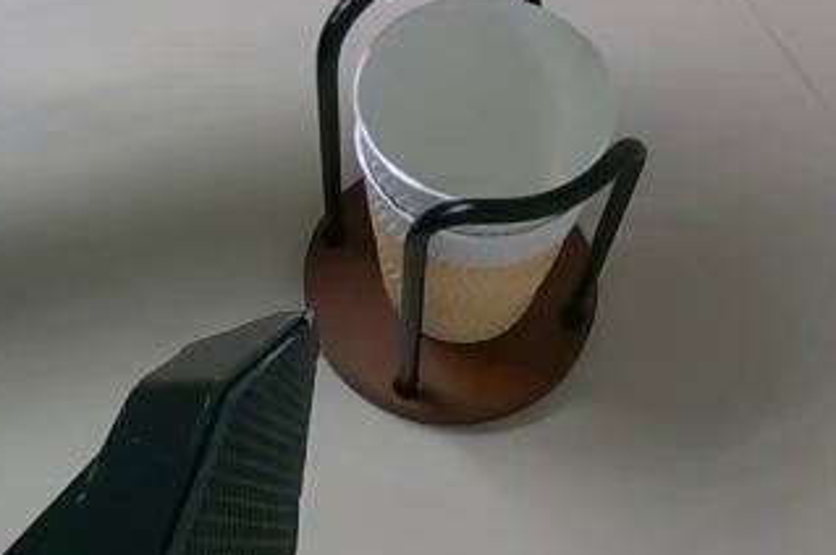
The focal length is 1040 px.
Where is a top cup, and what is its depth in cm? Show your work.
Pixel: (488, 98)
Opposite edges: (357, 119), (608, 76)
Apparent span = √((608 - 357)² + (119 - 76)²) = 255 px
Physical span ≈ 7.0 cm
Distance from the camera = focal length · physical span / apparent span = 1040 · 7.0 / 255 = 28.5 cm
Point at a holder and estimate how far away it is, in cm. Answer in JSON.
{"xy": [441, 380], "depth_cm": 35.6}
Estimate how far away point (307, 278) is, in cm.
37.0
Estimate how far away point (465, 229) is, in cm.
27.0
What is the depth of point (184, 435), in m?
0.07
